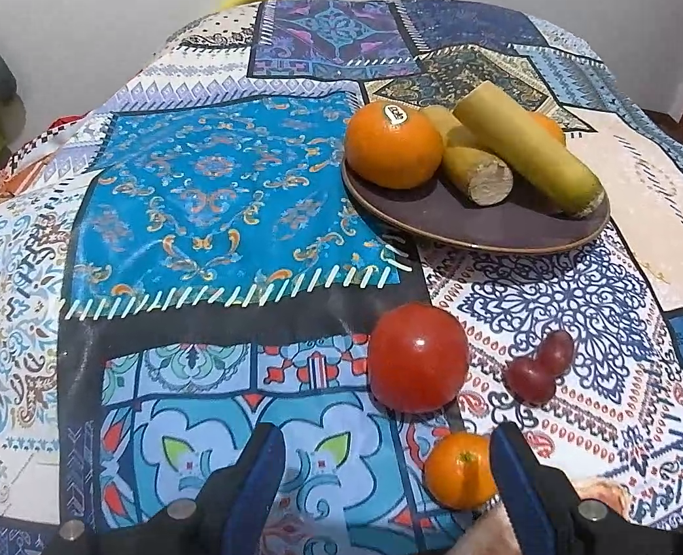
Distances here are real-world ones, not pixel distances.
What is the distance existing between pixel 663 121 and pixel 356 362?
2408 mm

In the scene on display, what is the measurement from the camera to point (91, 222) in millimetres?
231

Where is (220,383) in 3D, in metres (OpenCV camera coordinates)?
(-0.060, 0.050, 0.186)

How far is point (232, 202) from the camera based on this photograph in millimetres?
262

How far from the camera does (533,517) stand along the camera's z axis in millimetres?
66

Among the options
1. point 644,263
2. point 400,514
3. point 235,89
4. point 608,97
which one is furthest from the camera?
point 608,97

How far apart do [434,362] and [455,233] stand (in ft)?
0.328

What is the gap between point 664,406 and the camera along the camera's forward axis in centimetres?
16.4

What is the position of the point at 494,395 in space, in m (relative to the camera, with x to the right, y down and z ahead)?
(0.075, 0.057, 0.181)

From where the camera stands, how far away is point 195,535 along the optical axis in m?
0.065

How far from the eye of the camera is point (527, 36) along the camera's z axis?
0.473 meters

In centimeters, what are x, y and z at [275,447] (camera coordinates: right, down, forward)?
(-2.0, 4.8, 10.8)

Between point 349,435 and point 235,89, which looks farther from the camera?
point 235,89

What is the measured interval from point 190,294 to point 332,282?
8.3cm

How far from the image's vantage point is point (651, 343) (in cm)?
19.6

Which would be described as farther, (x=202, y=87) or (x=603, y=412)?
(x=202, y=87)

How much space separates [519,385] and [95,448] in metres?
0.224

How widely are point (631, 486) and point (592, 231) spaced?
6.15 inches

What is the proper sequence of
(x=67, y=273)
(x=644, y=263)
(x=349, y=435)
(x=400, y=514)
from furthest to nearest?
(x=644, y=263), (x=67, y=273), (x=349, y=435), (x=400, y=514)

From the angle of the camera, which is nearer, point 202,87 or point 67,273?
point 67,273

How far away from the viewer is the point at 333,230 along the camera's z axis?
0.792ft

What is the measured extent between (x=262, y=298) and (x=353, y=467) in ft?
0.343

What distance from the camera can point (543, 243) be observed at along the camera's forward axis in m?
0.222
